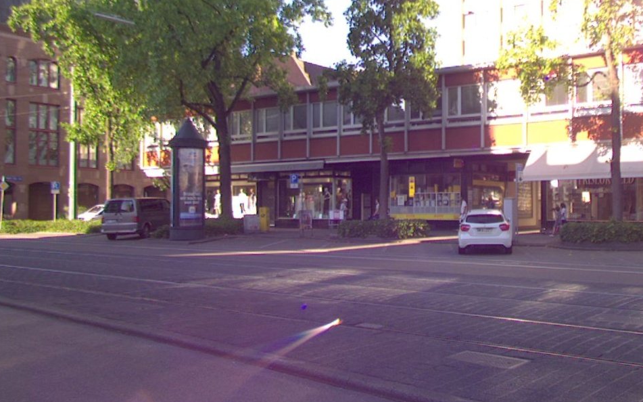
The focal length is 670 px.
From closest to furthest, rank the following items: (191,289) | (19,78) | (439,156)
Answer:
1. (191,289)
2. (439,156)
3. (19,78)

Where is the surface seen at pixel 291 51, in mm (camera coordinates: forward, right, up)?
(36404, -1533, 7763)

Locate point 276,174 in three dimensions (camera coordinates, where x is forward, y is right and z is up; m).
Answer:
(40.90, -2.55, 1.55)

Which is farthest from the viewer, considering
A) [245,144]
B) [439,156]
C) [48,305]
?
[245,144]

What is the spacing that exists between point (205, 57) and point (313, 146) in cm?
737

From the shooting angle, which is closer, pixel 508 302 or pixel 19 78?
pixel 508 302

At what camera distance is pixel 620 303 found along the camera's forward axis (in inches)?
357

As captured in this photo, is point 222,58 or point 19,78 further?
point 19,78

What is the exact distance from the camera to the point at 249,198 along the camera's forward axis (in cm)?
5373

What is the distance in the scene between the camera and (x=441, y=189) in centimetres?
4129

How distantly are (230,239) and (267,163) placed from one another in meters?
8.40

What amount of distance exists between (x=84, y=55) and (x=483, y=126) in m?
25.9

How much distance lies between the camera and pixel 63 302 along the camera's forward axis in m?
10.5

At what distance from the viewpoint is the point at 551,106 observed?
31.9 meters

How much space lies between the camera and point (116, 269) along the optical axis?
1661 cm

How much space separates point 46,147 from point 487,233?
51612 mm

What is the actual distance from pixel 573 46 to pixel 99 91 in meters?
30.1

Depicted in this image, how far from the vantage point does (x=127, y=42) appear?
43.1 metres

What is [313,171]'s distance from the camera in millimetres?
38960

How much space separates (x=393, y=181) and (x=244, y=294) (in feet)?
113

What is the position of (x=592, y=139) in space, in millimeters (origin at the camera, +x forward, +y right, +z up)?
(27730, 11674, 2581)

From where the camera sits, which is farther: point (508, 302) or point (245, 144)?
point (245, 144)

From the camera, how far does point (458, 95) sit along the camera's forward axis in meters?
32.5
